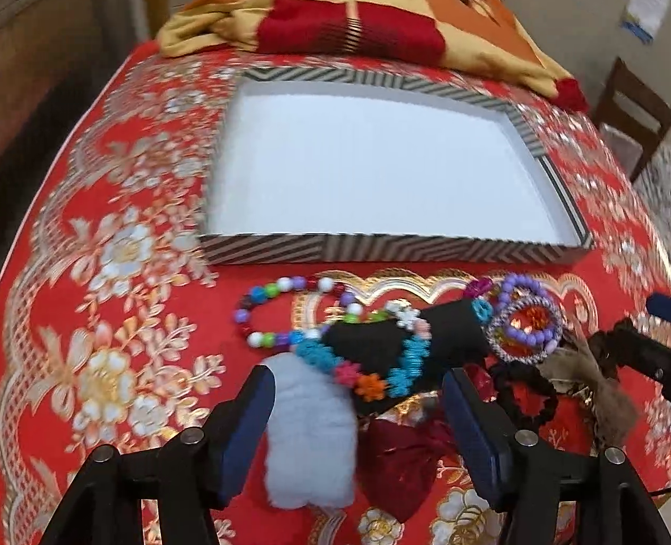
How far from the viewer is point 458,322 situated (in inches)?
7.58

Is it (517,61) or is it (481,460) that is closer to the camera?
(481,460)

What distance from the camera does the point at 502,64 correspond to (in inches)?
15.93

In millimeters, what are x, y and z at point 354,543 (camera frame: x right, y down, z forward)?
(8, 159, 143)

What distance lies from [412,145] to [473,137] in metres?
0.089

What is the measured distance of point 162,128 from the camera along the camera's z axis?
0.289 metres

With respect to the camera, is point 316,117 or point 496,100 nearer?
point 316,117

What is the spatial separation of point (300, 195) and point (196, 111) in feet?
0.593

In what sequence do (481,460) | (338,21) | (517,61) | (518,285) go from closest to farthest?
(481,460) → (518,285) → (338,21) → (517,61)

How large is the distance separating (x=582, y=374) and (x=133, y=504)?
10.95 inches

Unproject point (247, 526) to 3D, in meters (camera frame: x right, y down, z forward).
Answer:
(-0.055, 0.146, 0.142)

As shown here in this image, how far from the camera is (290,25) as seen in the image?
14.14 inches

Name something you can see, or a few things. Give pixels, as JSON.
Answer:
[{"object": "blue flower-bead bracelet", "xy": [409, 363]}]

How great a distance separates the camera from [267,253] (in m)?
0.207

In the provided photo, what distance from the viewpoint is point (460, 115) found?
35.0cm

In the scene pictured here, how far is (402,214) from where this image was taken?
0.257m

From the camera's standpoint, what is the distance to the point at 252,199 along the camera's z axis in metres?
0.247

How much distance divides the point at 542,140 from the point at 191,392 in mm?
507
